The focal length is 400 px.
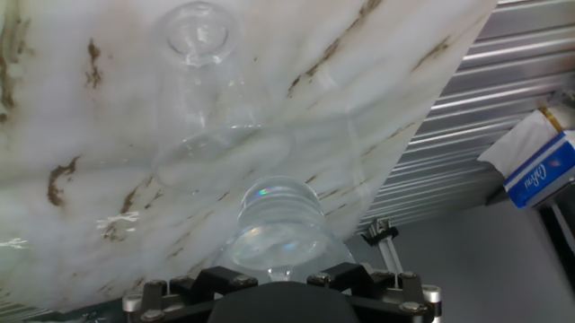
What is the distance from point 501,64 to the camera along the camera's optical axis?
1.260 feet

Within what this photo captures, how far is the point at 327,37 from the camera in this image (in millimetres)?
284

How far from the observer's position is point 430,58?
34.1 centimetres

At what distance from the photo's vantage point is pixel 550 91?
0.470 meters

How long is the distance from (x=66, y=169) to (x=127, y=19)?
177mm

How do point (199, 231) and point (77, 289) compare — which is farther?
point (77, 289)

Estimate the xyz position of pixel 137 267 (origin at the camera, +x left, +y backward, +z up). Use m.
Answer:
(0.253, -0.673, -0.182)

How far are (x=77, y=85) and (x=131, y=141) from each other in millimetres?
78

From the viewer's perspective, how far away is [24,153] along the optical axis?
312mm

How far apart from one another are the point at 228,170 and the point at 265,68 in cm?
16.3

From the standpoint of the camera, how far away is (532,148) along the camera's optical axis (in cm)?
53.7

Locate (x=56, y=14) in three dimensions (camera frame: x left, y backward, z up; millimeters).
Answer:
(122, -213, 75)

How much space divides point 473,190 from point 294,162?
494mm

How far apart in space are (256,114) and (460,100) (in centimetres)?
22.6

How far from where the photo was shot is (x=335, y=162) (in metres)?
0.487

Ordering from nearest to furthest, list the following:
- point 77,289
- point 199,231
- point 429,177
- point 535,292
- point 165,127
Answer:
point 165,127, point 199,231, point 429,177, point 77,289, point 535,292

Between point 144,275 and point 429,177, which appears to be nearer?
point 429,177

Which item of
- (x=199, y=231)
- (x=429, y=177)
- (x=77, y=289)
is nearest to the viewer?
(x=199, y=231)

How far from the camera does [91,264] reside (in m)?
0.592

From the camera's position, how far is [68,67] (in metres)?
0.248

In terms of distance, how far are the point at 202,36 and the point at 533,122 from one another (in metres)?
0.454

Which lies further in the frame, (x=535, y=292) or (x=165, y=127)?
(x=535, y=292)

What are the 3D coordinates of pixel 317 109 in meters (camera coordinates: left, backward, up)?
(-0.025, -0.367, 0.043)
